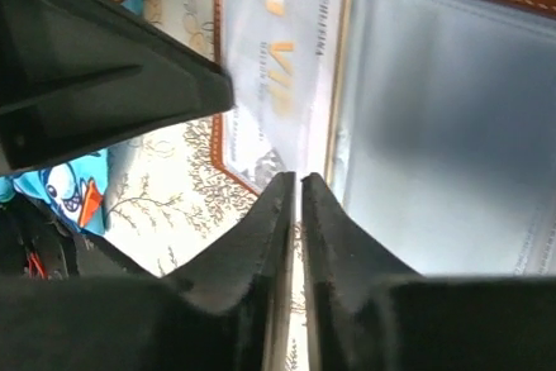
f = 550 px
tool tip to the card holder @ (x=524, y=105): 0.061 metres.
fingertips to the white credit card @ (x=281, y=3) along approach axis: 0.058 metres.
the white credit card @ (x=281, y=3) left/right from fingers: Left: 0.005 metres.
